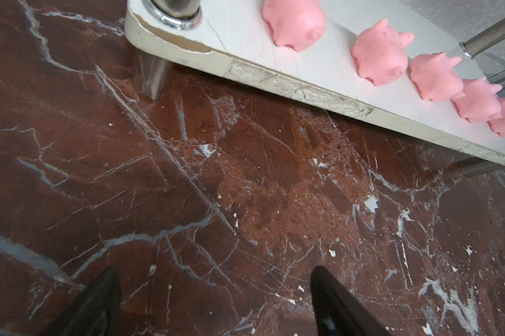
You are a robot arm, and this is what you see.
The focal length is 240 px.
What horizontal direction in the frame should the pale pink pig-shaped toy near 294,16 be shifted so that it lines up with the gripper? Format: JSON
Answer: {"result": "left"}
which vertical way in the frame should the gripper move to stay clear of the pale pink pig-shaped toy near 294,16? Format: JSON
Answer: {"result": "down"}
